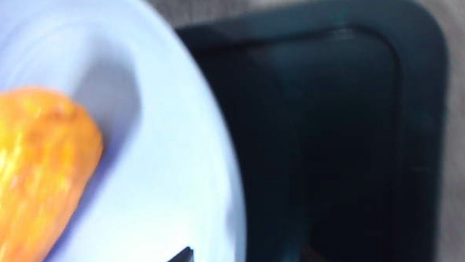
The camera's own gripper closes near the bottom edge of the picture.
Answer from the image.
Operator: How close are the fingertips to the flat black tray at [349, 142], distance-wise?
Robot: About 5 cm.
Operator: How far would my fingertips travel in a straight line to get to the yellow-orange corn at [33, 185]?
Robot: About 9 cm.
Operator: sideways offset the light-blue plate at [173, 166] vs gripper
Robot: Left by 3 cm.
Operator: How far in front of the end effector tip, along its axis, is the light-blue plate at [173, 166]?
Robot: About 4 cm.
Operator: In the tool frame, what's the up-or-down component of the offset to the light-blue plate at [173, 166] from the tool axis?
Robot: Up by 2 cm.
